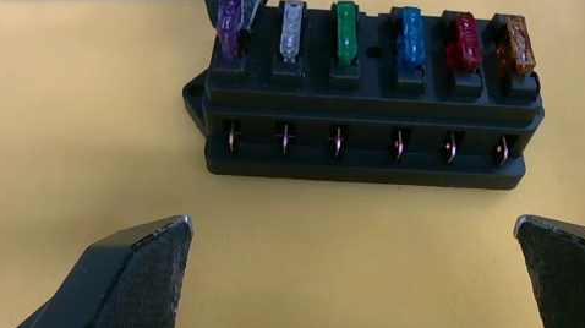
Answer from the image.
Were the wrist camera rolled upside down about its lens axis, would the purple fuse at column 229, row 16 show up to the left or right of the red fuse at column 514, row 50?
right
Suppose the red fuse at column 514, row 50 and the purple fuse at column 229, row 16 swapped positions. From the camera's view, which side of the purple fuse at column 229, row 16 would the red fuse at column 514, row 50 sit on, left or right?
left
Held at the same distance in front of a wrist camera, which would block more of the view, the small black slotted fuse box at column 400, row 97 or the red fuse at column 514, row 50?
the small black slotted fuse box
